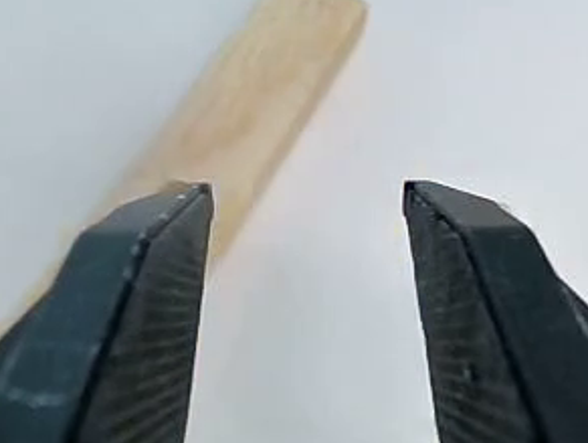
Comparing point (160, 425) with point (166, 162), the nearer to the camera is point (160, 425).
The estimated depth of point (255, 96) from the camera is 7 in.
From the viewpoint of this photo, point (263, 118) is 7 in away.
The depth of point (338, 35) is 8 in.
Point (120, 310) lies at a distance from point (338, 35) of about 6 in.
